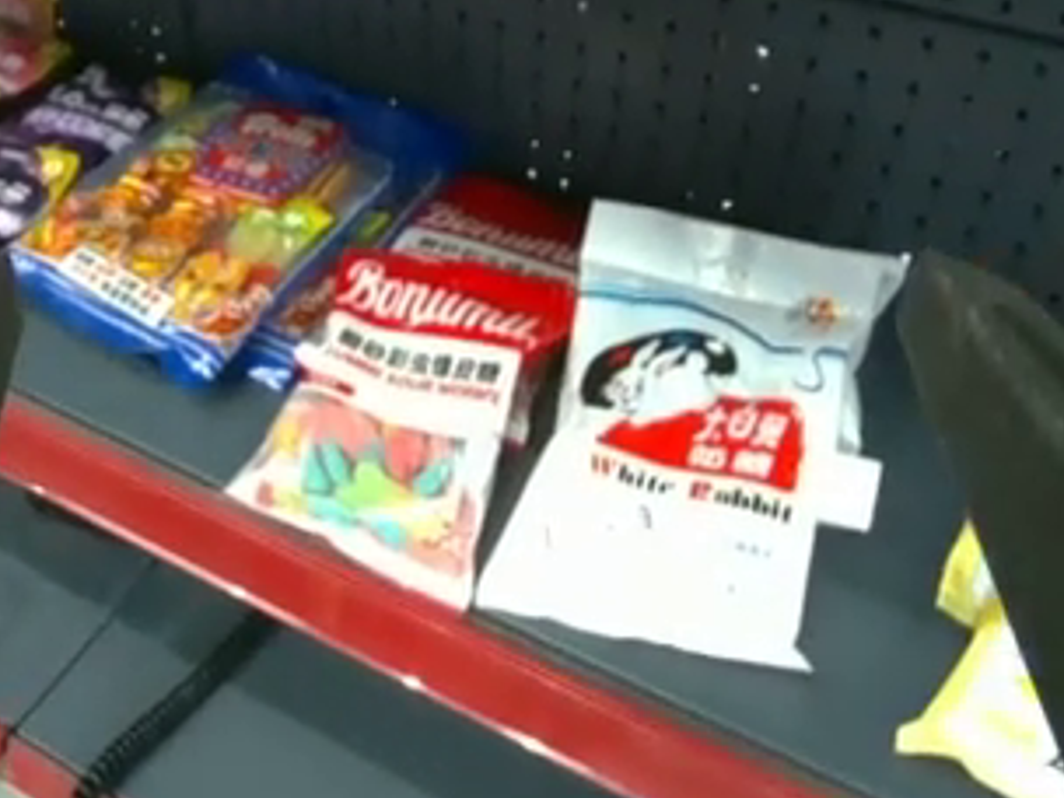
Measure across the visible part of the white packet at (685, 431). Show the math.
Actual size ≈ 12.6 cm
Opposite edges: (561, 402), (838, 467)
Size in pixels = sqrt((838 - 561)^2 + (467 - 402)^2) = 285 px
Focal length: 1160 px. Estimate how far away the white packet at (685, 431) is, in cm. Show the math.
Distance = focal length * actual size / size in pixels = 1160 * 12.6 / 285 = 51.3 cm
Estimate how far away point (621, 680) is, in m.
0.492
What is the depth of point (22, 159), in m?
0.734
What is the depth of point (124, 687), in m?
0.919
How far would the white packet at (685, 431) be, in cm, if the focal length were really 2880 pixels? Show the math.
Distance = focal length * actual size / size in pixels = 2880 * 12.6 / 285 = 127.3 cm
